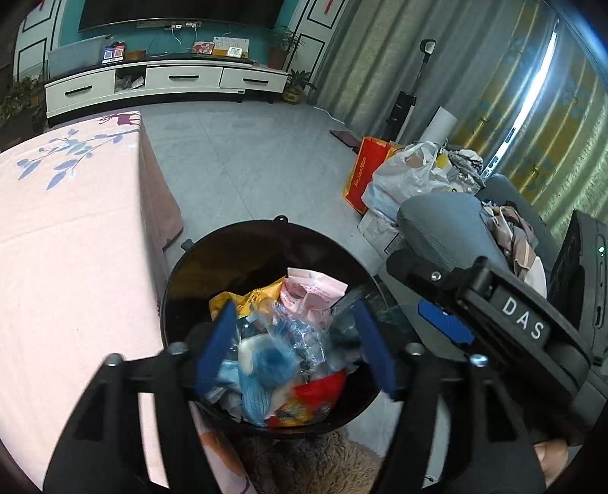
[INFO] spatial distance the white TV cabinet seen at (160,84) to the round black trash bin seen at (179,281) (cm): 181.2
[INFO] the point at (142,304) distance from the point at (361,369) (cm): 22.3
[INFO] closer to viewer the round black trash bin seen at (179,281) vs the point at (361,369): round black trash bin seen at (179,281)
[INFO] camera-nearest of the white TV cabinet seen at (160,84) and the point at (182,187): point at (182,187)
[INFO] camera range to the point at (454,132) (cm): 125.2
